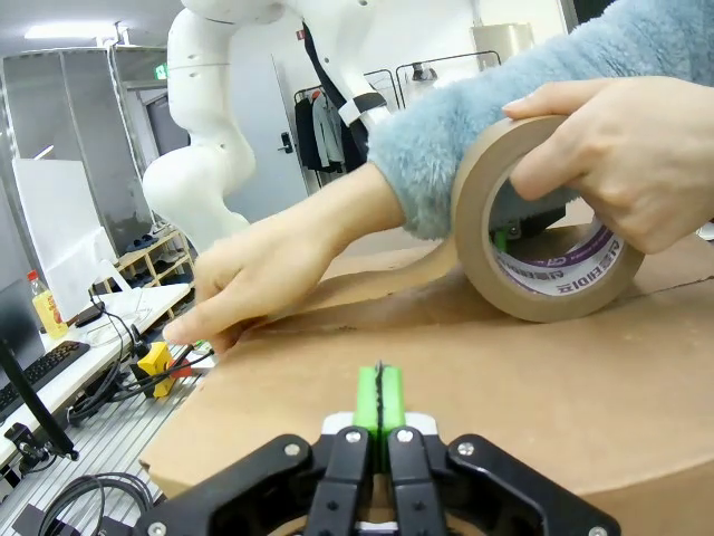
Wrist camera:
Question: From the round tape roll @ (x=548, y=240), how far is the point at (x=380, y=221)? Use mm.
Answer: Roughly 146 mm

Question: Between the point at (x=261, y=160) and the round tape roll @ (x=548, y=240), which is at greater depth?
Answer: The point at (x=261, y=160)

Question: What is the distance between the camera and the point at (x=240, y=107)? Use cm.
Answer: Roughly 363.2 cm

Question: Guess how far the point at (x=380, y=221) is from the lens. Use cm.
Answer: Roughly 24.3 cm

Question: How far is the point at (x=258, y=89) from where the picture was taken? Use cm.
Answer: Roughly 353.1 cm

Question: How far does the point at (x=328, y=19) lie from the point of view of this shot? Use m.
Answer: Roughly 0.458 m

